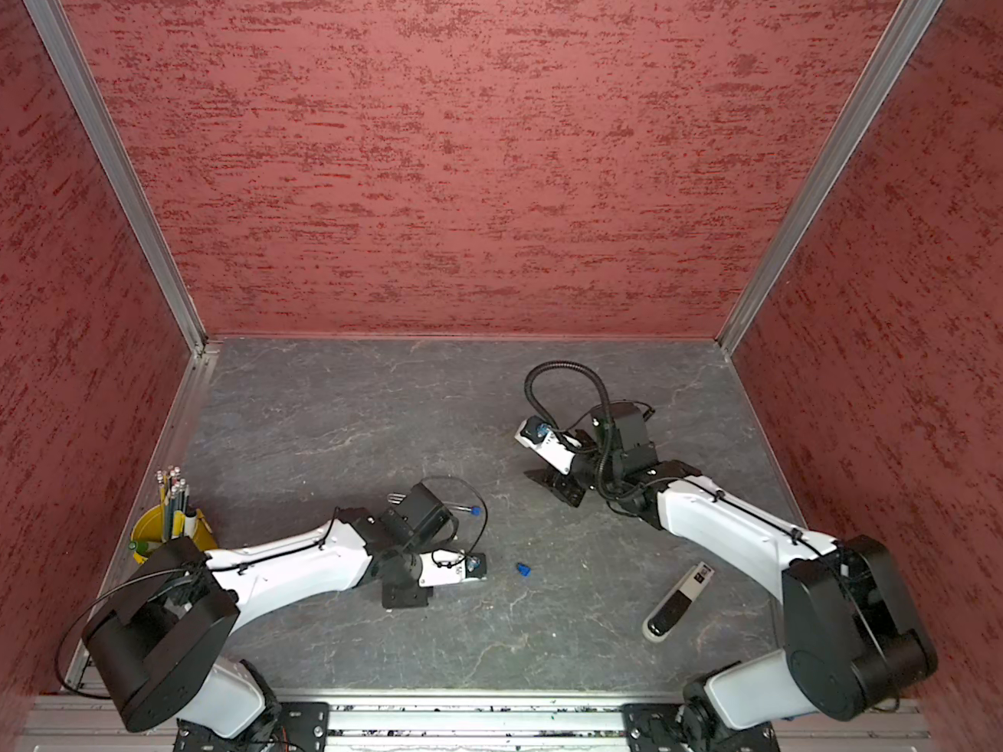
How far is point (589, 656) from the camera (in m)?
0.828
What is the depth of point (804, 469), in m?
1.023
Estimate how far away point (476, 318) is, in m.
1.226
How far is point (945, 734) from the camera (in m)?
0.735
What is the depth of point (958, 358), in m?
0.718
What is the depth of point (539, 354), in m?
1.211
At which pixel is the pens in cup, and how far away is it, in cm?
(174, 490), 80.2 cm
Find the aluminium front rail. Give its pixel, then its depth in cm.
(359, 732), 77.0 cm
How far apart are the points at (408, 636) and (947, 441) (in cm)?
79.0
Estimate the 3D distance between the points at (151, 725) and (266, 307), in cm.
88.3
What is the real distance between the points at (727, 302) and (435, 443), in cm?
70.0
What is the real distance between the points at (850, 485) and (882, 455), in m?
0.086
